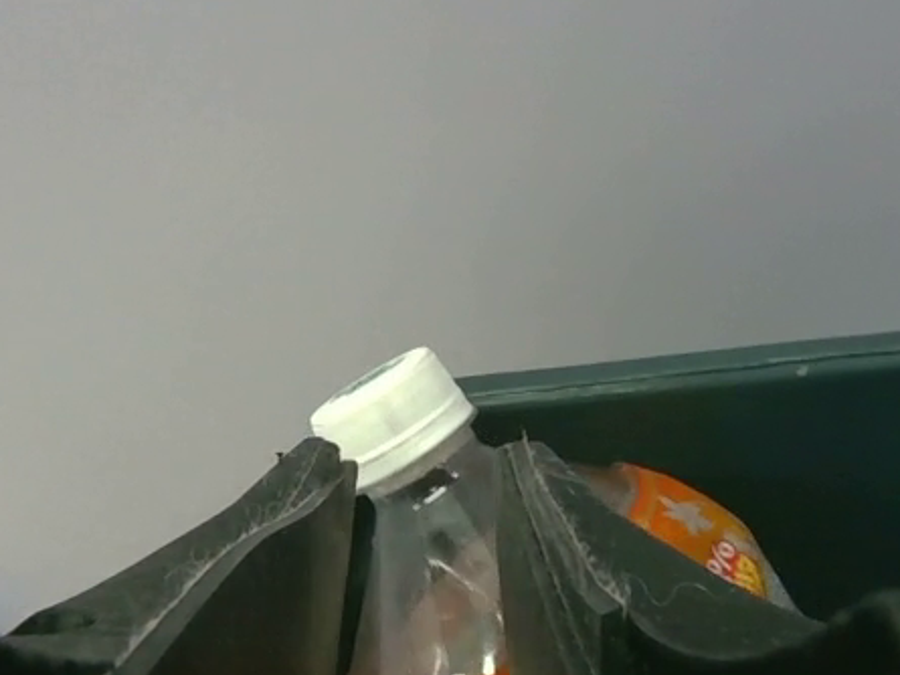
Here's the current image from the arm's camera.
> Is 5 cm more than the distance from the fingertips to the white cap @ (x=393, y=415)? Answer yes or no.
Yes.
